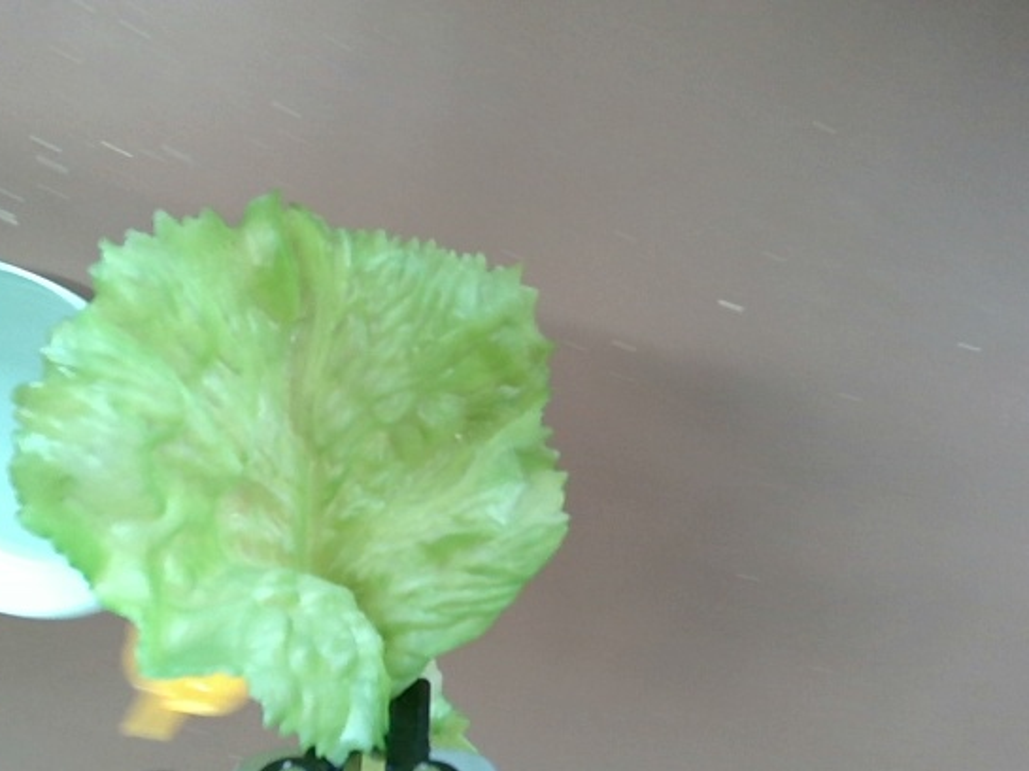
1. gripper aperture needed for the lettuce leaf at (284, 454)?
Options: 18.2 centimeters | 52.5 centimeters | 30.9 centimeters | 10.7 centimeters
10.7 centimeters
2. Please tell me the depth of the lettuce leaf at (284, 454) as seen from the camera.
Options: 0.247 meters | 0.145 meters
0.145 meters
